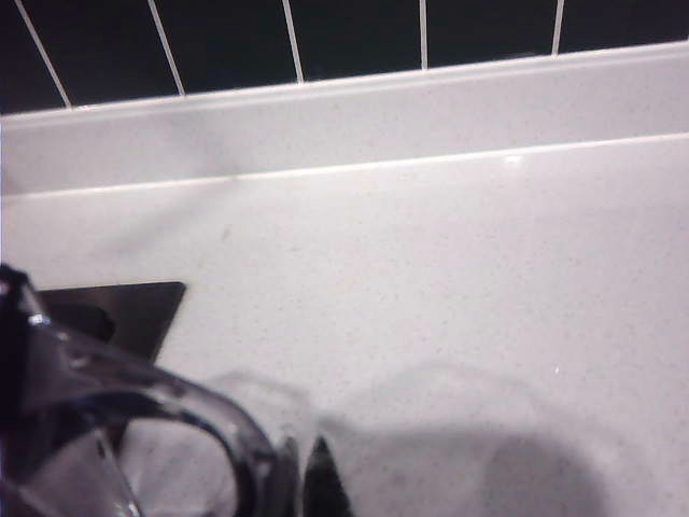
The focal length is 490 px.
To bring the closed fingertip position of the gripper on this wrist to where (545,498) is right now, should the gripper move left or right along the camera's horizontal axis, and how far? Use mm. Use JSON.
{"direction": "right", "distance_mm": 69}

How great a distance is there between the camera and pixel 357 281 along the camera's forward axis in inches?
9.53

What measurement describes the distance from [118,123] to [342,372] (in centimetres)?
22.9

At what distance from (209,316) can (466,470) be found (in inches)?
5.31

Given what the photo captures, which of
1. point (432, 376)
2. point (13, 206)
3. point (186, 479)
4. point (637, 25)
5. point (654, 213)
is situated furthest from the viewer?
point (13, 206)

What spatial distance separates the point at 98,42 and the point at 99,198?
101 mm

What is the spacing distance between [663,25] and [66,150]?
0.379 m

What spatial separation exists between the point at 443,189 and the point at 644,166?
0.119m

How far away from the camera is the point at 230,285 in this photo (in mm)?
250

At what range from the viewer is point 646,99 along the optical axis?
29.7cm

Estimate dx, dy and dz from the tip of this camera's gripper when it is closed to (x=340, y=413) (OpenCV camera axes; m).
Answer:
(0.005, 0.021, 0.089)

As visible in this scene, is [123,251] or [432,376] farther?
[123,251]

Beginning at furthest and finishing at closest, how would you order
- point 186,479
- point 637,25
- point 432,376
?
point 637,25 > point 432,376 > point 186,479

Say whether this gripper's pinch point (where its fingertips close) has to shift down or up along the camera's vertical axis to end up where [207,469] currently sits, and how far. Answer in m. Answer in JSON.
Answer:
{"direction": "down", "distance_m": 0.037}

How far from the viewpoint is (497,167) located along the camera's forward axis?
31.2 cm

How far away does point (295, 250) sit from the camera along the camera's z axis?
0.268 metres

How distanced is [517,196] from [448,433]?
6.31 inches

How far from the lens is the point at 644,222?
0.826 ft

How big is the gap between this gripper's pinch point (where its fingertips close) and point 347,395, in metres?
0.096

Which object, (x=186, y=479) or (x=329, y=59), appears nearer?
(x=186, y=479)

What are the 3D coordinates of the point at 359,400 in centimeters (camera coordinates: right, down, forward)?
(0.3, 5.5, 18.8)

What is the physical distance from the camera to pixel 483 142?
318 mm

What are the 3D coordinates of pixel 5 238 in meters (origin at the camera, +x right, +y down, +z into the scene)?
(-0.219, -0.012, 0.312)

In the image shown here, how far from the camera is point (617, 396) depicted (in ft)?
0.579

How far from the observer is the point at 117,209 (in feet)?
1.066

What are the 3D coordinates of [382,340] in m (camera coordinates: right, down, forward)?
(0.014, 0.036, 0.210)

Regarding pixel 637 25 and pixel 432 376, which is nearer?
pixel 432 376
